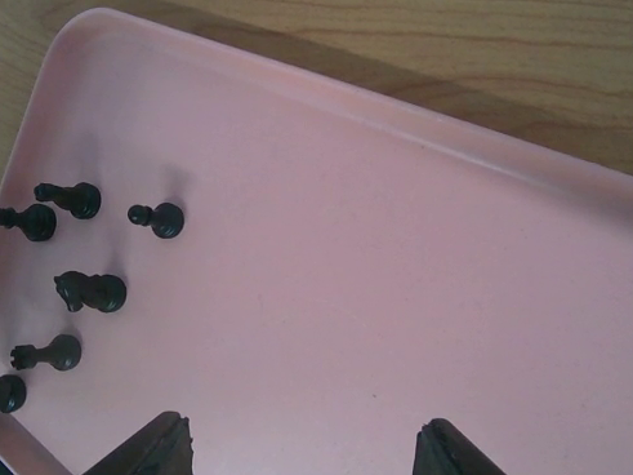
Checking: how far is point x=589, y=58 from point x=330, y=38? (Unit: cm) 9.2
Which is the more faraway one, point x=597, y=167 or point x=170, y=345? point x=170, y=345
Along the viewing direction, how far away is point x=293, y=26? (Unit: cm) 21.0
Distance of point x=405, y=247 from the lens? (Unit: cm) 17.8
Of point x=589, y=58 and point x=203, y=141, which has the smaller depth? point x=589, y=58
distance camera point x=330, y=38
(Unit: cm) 20.2
